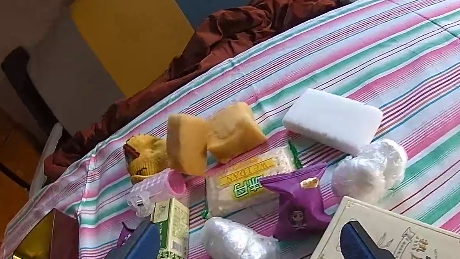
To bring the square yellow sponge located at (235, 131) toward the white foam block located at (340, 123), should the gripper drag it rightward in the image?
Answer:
Yes
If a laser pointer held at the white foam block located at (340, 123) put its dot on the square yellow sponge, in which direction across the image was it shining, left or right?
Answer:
Left
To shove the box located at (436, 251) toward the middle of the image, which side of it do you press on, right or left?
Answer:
Right
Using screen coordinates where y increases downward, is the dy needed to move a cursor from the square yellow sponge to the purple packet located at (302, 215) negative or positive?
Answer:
Positive
